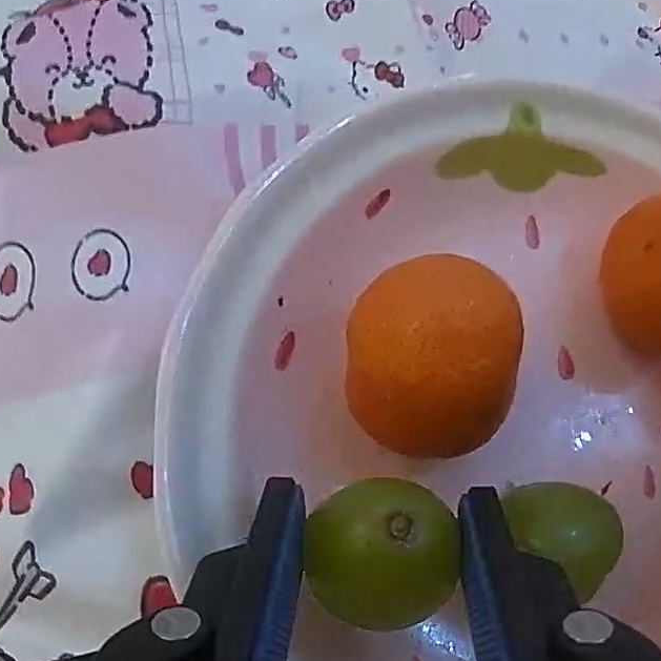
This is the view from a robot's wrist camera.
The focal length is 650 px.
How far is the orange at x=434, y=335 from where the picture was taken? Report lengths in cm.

12.5 cm

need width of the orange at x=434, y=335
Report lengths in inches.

1.4 in

